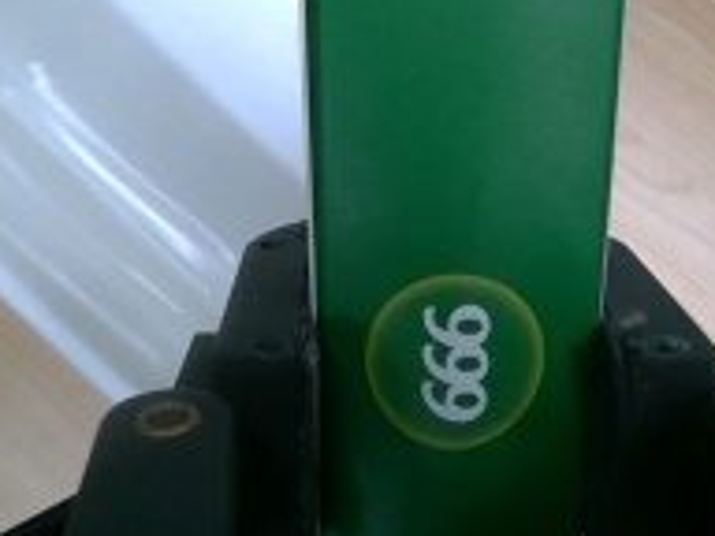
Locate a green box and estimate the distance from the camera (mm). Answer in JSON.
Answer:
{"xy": [463, 135], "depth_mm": 79}

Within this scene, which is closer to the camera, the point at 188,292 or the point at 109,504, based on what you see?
the point at 109,504

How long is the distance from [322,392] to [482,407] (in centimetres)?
1.7

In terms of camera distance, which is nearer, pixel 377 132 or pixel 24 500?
pixel 377 132

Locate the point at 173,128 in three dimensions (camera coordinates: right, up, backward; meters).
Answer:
(-0.083, 0.063, -0.365)

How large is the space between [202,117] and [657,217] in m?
0.21

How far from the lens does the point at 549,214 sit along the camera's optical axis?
0.266 feet

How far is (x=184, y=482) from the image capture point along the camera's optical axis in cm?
6.4

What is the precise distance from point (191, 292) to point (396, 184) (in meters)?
0.30

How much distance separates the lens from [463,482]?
0.291 ft

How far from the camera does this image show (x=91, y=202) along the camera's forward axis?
0.36m

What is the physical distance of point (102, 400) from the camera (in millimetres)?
376

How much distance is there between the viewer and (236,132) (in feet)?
1.20

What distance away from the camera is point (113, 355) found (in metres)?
0.25

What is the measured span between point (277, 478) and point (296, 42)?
0.31 m

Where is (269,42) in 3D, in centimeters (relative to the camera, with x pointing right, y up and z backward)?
(-3.9, 10.1, -36.1)

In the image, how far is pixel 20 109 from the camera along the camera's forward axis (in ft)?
1.20

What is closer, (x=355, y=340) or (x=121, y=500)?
(x=121, y=500)
